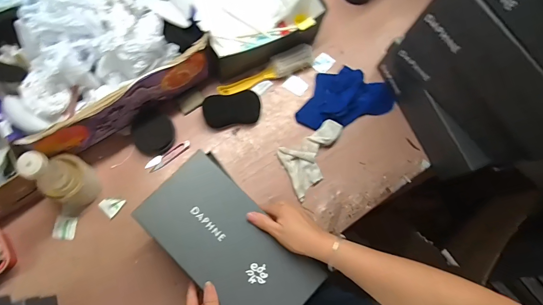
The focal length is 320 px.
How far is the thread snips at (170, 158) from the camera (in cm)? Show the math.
Edge pixels: (145, 169), (190, 144)
Physical span ≈ 11.0 cm
Apparent span = √((190 − 145)² + (169 − 144)²) = 51 px
Depth = focal length × physical span ÷ apparent span = 320 × 11.0 ÷ 51 = 69.0 cm
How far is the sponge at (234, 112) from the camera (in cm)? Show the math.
Edge pixels: (202, 114), (261, 105)
Physical span ≈ 12.8 cm
Apparent span = √((261 − 202)² + (114 − 105)²) = 60 px
Depth = focal length × physical span ÷ apparent span = 320 × 12.8 ÷ 60 = 68.3 cm
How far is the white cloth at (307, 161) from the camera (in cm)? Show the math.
Edge pixels: (280, 163), (343, 126)
Physical span ≈ 15.1 cm
Apparent span = √((343 − 280)² + (163 − 126)²) = 73 px
Depth = focal length × physical span ÷ apparent span = 320 × 15.1 ÷ 73 = 66.2 cm
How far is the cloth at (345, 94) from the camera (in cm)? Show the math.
Edge pixels: (295, 119), (393, 93)
Physical span ≈ 21.8 cm
Apparent span = √((393 − 295)² + (119 − 93)²) = 101 px
Depth = focal length × physical span ÷ apparent span = 320 × 21.8 ÷ 101 = 69.1 cm
